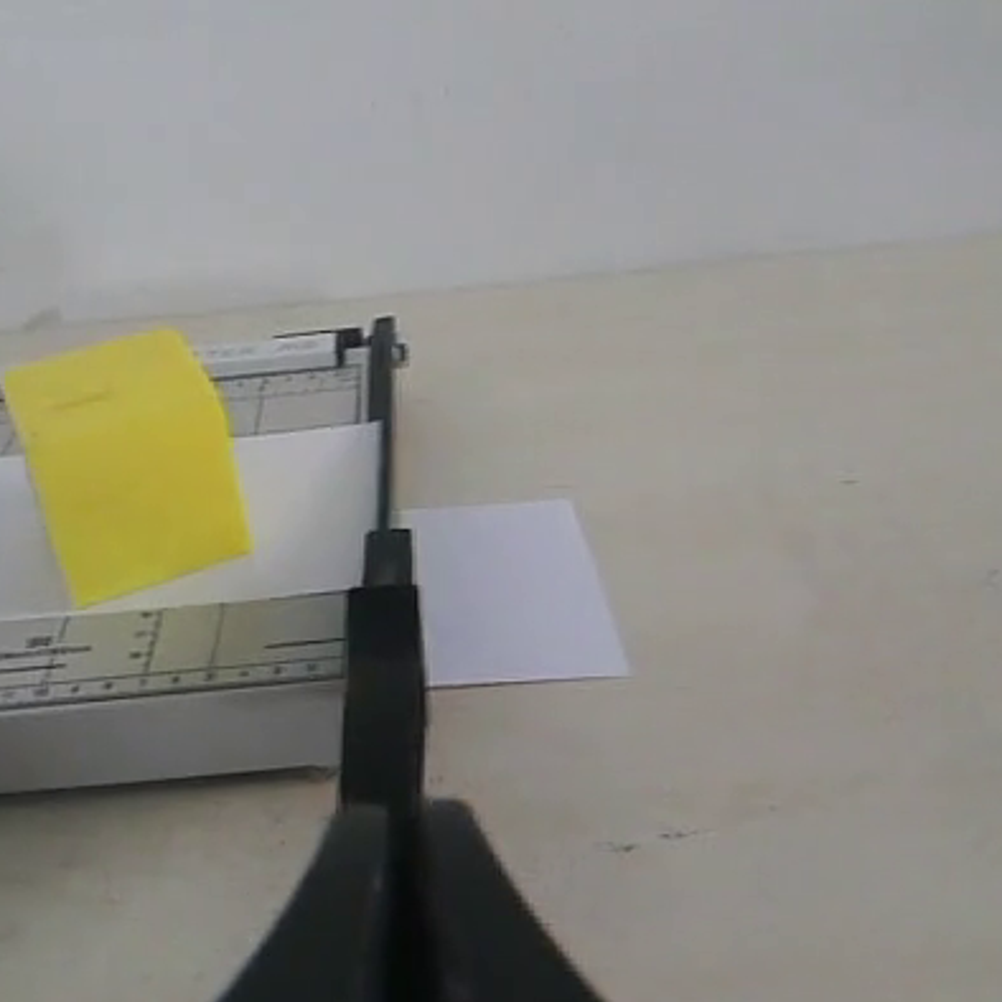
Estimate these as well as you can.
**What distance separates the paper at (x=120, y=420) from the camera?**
379 mm

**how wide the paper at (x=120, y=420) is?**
61 mm

